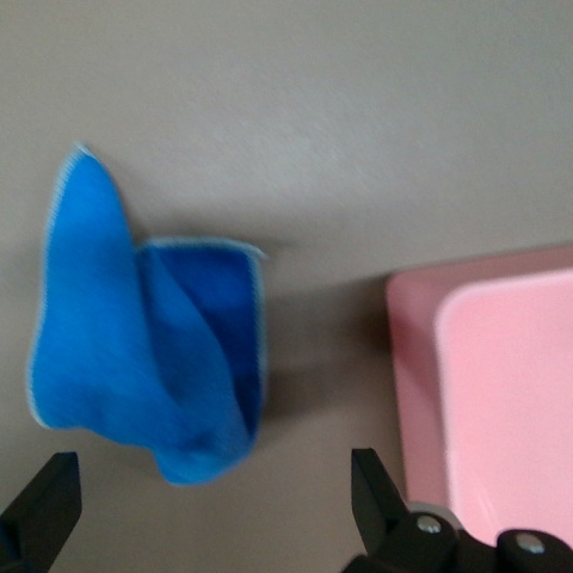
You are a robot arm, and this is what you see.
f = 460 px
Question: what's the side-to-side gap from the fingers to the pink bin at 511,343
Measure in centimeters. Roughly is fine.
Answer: 17 cm to the right or so.

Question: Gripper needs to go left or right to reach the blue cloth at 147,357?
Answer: Left for the blue cloth at 147,357.

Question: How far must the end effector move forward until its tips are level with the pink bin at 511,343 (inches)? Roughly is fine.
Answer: 4 in from the fingertips.

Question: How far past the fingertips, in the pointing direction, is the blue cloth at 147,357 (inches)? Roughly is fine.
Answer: It's 4 in.

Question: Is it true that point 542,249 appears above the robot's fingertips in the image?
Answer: Yes.

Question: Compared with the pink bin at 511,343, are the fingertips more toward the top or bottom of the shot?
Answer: The fingertips are closer to the bottom edge than the pink bin at 511,343.

